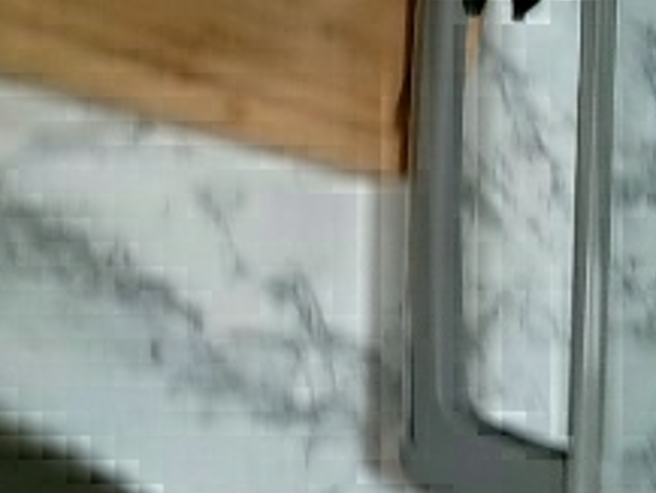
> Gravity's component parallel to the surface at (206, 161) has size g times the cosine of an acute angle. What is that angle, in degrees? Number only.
90
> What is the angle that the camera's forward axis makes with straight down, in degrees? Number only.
31
